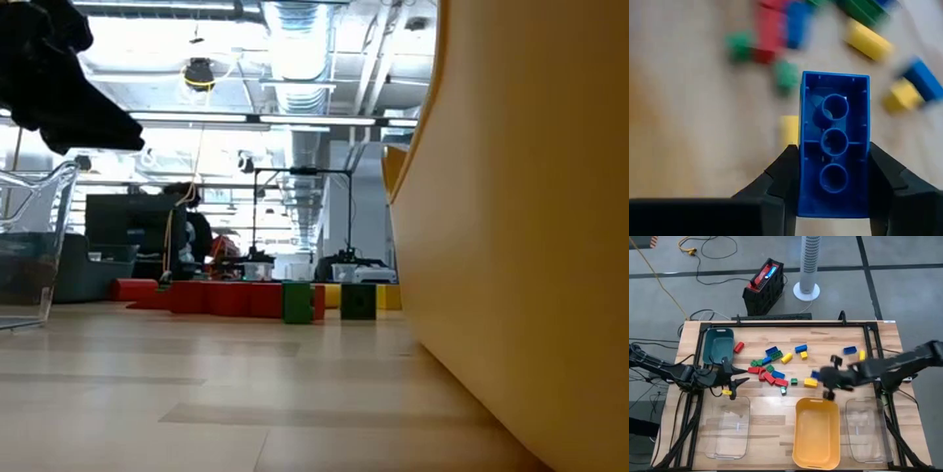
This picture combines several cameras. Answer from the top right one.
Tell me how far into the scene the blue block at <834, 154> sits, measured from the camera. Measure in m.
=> 0.089
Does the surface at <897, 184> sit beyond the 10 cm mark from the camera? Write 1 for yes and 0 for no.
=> 0
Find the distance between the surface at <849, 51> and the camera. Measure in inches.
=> 11.9
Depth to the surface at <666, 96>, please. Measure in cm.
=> 25.7
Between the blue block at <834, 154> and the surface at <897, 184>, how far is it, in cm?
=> 2.9
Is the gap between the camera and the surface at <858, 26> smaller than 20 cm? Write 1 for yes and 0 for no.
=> 0
